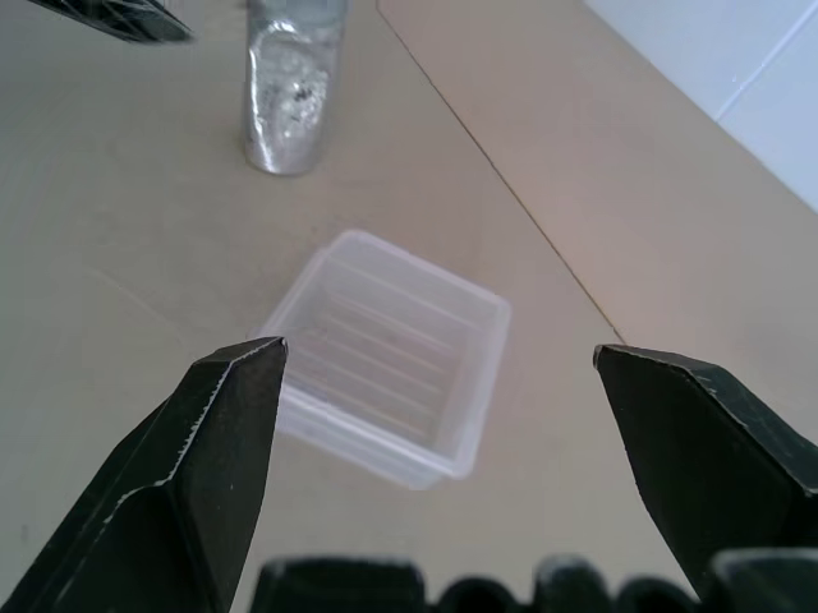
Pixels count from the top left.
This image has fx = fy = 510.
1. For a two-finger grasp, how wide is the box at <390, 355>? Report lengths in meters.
0.126 meters.
